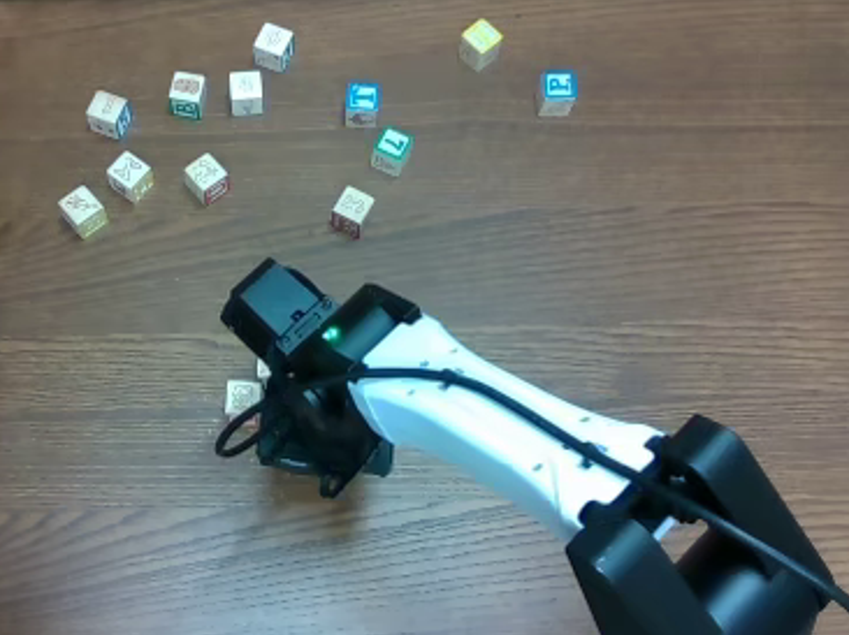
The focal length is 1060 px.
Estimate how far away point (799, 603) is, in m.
0.485
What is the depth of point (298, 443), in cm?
78.8
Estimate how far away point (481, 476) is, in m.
0.563
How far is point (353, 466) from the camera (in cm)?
78.6
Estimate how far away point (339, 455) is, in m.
0.772
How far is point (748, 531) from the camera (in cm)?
47.3
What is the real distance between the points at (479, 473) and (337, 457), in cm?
22.4
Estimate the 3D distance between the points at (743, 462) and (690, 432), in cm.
2.6
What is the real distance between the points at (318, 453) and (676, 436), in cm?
33.3
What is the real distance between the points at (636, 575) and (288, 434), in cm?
37.0
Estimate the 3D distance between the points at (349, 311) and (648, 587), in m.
0.252
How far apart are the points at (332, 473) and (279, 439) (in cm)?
5.1
